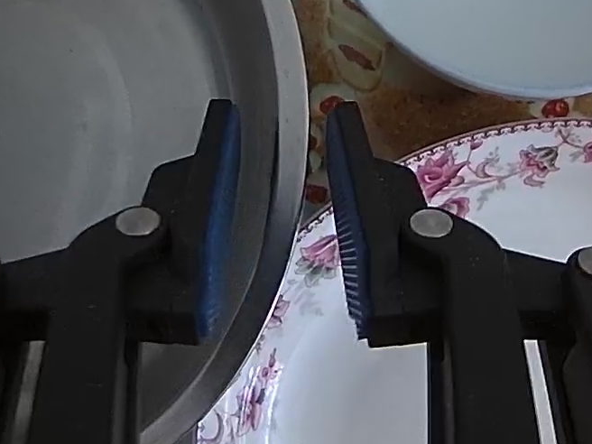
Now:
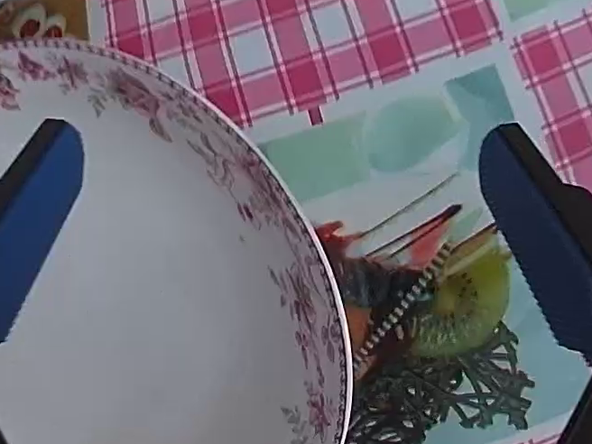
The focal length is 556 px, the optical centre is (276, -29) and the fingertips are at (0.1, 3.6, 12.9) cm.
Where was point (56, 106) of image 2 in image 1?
[584, 191]
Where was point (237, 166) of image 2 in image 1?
out of view
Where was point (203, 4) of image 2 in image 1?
out of view
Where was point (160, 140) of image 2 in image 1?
out of view
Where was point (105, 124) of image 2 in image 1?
out of view
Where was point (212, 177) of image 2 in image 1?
out of view
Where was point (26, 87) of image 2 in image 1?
[568, 167]
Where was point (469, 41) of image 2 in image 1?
out of view
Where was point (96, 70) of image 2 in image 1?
out of view
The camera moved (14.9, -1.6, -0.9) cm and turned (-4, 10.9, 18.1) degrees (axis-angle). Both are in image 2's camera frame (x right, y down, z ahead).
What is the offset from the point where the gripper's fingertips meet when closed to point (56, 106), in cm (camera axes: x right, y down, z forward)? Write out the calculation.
In image 1: (584, 191)
Lens distortion: too large to triangulate
Estimated depth ≈ 16.6 cm
Right of the camera ≈ -7.1 cm
Down from the camera ≈ 4.4 cm
From the fingertips = (right, down, depth) − fingertips = (-7.1, 4.4, 16.6) − (0.1, 3.6, 12.9) = (-7.2, 0.8, 3.7) cm
Would the fingertips close on that exact spot? no
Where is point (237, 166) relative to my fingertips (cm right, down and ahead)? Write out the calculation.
In image 1: out of view, so can't triangulate
Estimated depth ≈ 13.8 cm
Right of the camera ≈ -1.0 cm
Down from the camera ≈ 5.1 cm
From the fingertips = (right, down, depth) − fingertips = (-1.0, 5.1, 13.8) − (0.1, 3.6, 12.9) = (-1.1, 1.5, 0.9) cm
Would the fingertips close on that exact spot? maybe
